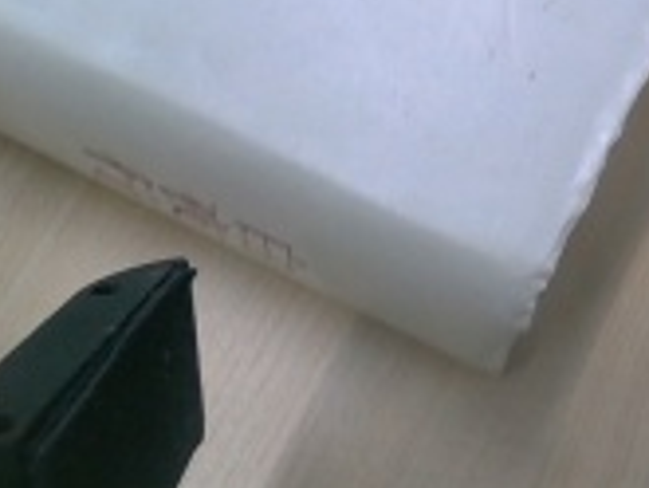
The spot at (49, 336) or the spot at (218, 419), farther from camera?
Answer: The spot at (218, 419)
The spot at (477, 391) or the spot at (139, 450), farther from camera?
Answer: The spot at (477, 391)
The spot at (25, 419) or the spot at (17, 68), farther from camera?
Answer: The spot at (17, 68)
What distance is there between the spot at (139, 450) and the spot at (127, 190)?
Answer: Roughly 0.075 metres
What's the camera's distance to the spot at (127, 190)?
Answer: Roughly 0.150 metres
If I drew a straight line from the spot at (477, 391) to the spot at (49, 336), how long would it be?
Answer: Roughly 0.082 metres
